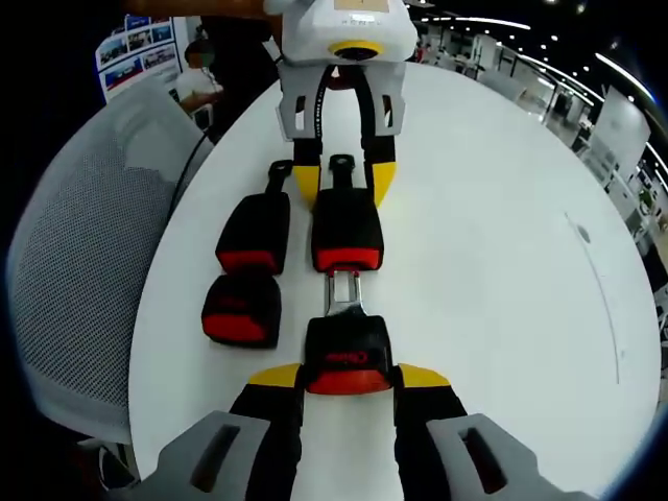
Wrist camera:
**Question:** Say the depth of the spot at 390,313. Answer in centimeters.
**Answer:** Around 15.4 cm

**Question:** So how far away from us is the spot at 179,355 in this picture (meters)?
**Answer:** Around 0.132 m

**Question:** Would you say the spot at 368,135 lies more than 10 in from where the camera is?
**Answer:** No

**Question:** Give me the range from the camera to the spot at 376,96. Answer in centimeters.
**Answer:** Around 14.0 cm

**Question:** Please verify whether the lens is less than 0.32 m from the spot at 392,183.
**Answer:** Yes

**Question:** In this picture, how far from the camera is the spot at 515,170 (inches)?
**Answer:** Around 10.6 in

